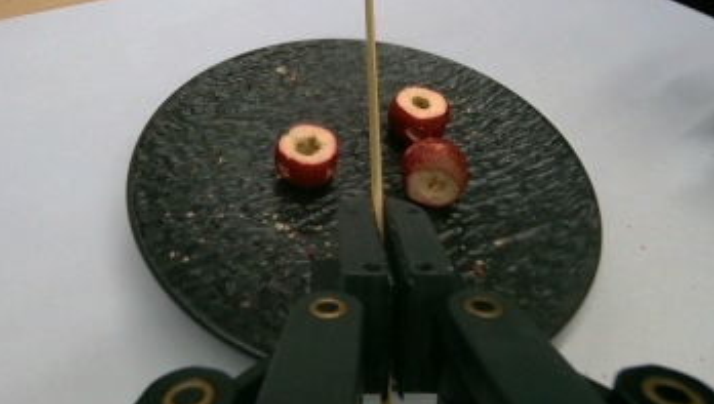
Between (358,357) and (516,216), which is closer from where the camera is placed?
(358,357)

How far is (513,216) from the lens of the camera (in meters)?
0.207

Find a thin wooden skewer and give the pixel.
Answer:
(370, 89)

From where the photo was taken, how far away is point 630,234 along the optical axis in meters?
0.230

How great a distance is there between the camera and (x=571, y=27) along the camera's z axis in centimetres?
37.7

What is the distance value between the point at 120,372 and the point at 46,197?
9.7 cm

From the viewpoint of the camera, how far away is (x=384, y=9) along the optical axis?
0.362 meters

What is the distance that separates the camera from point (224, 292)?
0.156 metres

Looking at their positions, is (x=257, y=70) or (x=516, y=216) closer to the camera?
(x=516, y=216)

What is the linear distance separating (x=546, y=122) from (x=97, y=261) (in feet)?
0.746

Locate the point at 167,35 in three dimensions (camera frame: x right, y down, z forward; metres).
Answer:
(-0.129, -0.113, 0.297)

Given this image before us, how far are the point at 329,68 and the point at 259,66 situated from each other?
0.132 ft

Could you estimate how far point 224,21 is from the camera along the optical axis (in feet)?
1.045

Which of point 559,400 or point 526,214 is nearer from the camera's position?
point 559,400

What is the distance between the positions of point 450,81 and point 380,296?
21.0 centimetres

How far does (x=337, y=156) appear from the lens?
0.224 m

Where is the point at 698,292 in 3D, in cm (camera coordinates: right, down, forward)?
(15.5, 4.1, 21.0)

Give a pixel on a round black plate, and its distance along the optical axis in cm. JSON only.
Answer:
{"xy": [204, 220], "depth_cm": 17.9}

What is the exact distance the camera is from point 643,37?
380mm
